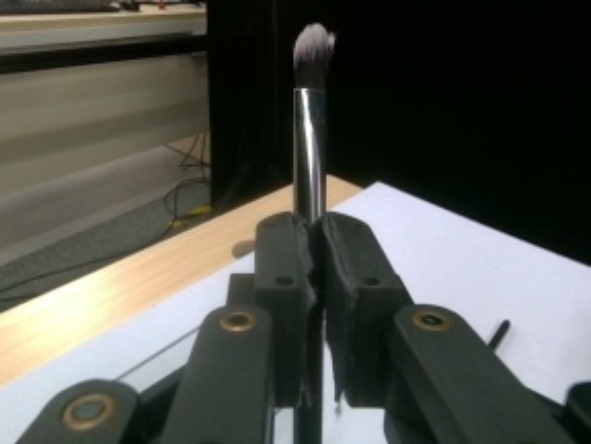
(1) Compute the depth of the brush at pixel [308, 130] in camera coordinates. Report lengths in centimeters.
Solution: That's 12.0 cm.
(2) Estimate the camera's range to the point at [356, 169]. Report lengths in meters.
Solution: 1.388 m or so.
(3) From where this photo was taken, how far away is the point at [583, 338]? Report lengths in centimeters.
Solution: 43.0 cm from the camera.
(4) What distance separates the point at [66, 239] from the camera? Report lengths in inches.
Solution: I'd say 62.3 in.
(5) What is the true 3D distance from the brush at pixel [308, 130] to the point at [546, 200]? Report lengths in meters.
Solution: Looks like 1.096 m.
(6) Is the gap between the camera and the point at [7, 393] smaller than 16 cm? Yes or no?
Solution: No.
